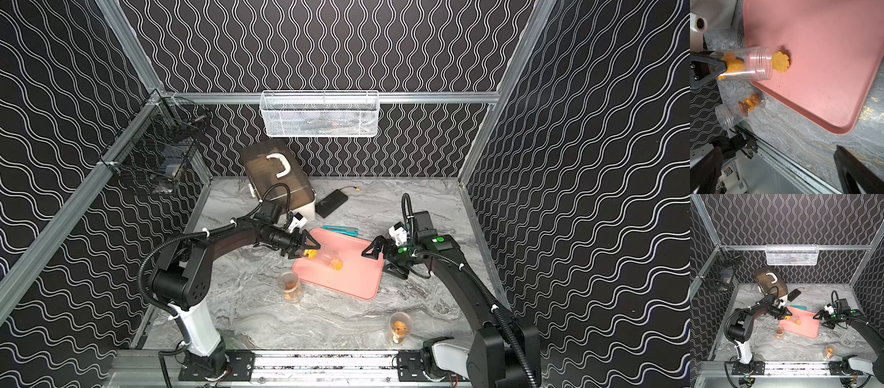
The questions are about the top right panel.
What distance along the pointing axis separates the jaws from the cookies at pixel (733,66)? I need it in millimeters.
160 mm.
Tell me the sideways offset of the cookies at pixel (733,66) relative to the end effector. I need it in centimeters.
9.2 cm left.
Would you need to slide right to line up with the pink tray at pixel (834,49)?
Yes.
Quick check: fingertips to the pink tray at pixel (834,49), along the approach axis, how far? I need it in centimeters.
12.4 cm.
